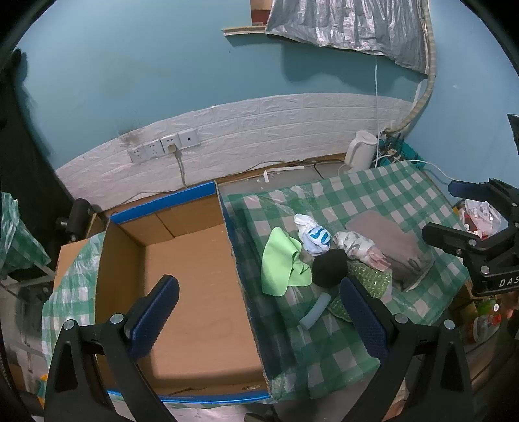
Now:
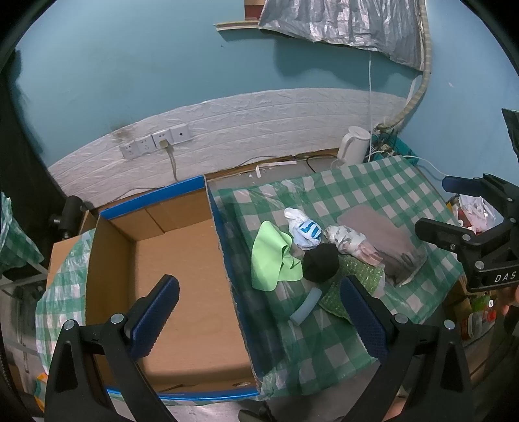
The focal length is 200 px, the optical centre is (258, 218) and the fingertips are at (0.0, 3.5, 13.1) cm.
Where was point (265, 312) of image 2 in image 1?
[276, 316]
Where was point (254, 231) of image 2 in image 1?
[264, 237]
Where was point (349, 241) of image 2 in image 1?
[358, 247]
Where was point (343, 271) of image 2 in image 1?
[351, 275]
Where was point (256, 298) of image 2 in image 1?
[267, 303]
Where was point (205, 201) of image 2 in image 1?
[217, 206]
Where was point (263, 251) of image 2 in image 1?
[274, 256]
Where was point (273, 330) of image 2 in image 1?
[282, 335]
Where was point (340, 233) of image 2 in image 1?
[348, 239]
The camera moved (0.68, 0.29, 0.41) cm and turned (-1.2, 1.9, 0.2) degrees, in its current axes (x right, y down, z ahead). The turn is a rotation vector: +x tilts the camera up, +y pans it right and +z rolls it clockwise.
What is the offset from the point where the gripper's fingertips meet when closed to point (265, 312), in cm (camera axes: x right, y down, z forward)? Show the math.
Same point in image 1: (276, 316)
Lens distortion: small
Without the rotation = (276, 316) rotated by (1.2, -1.9, -0.2) degrees = (270, 311)
Shift in x = 270 − 265 = 5 px, too small to triangulate
Estimated depth ≈ 27.6 cm
Right of the camera ≈ 1.2 cm
Down from the camera ≈ 14.0 cm
From the fingertips = (right, down, depth) − fingertips = (1.2, 14.0, 27.6) − (0.0, 3.5, 13.1) = (1.2, 10.5, 14.5) cm
Between the fingers? no
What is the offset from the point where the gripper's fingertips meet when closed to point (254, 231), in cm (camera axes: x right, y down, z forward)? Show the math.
Same point in image 1: (264, 237)
Lens distortion: small
Without the rotation = (264, 237) rotated by (1.2, -1.9, -0.2) degrees = (257, 233)
Shift in x = 257 − 254 = 3 px, too small to triangulate
Estimated depth ≈ 36.0 cm
Right of the camera = (x − centre x) × depth ÷ focal length = (254 − 258) × 36.0 ÷ 200 = -0.7 cm
Down from the camera = (y − centre y) × depth ÷ focal length = (231 − 218) × 36.0 ÷ 200 = 2.3 cm
From the fingertips = (right, down, depth) − fingertips = (-0.7, 2.3, 36.0) − (0.0, 3.5, 13.1) = (-0.7, -1.2, 22.9) cm
Between the fingers? no
